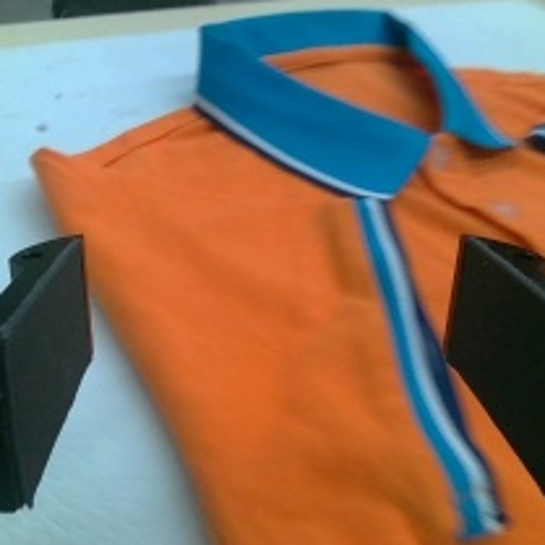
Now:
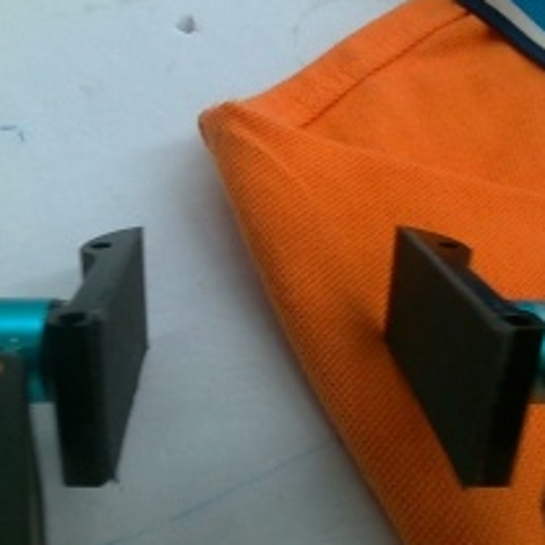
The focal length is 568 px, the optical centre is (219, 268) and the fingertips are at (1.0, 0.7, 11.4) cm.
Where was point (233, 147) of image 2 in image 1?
[46, 169]
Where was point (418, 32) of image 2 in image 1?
[170, 127]
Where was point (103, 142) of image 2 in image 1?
out of view
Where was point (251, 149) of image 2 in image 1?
[56, 170]
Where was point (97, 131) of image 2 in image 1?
out of view
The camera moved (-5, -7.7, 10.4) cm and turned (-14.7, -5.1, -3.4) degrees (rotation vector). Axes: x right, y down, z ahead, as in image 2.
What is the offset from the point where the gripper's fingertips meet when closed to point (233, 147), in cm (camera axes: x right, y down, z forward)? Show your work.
Match in image 1: (46, 169)
Lens distortion: small
Corrected for the turn = (46, 169) rotated by (14.7, 5.1, 3.4) degrees = (99, 3)
Parallax in y = 3 - 147 = -144 px
Pixels from centre = 3 - 268 = -265 px
Depth = (focal length * move down - pixels from centre * move ahead) / parallax = (568 * (-7.7) - (-265) * 10.4) / (-144) = (-4373.6 - (-2756)) / (-144) = -1617.6 / (-144) = 11.2 cm
Right of the camera = (x - centre x) * depth / focal length = (233 - 219) * 11.2 / 568 = 0.3 cm
Down from the camera = (y - centre y) * depth / focal length = (147 - 268) * 11.2 / 568 = -2.4 cm
From the fingertips = (right, down, depth) - fingertips = (0.3, -2.4, 11.2) - (1.0, 0.7, 11.4) = (-0.7, -3.1, -0.2) cm
Would closing now pinch that exact spot? no
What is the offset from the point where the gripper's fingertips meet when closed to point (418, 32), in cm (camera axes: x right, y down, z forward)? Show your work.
Match in image 1: (170, 127)
Lens distortion: small
Corrected for the turn = (170, 127) rotated by (14.7, 5.1, 3.4) degrees = (232, -43)
Parallax in x = 232 - 418 = -186 px
Pixels from centre = 232 - 219 = 13 px
Depth = (focal length * move right - pixels from centre * move ahead) / parallax = (568 * (-5) - 13 * 10.4) / (-186) = (-2840 - 135.2) / (-186) = -2975.2 / (-186) = 16.0 cm
Right of the camera = (x - centre x) * depth / focal length = (418 - 219) * 16.0 / 568 = 5.6 cm
Down from the camera = (y - centre y) * depth / focal length = (32 - 268) * 16.0 / 568 = -6.6 cm
From the fingertips = (right, down, depth) - fingertips = (5.6, -6.6, 16.0) - (1.0, 0.7, 11.4) = (4.6, -7.3, 4.6) cm
Would closing now pinch that exact spot? no
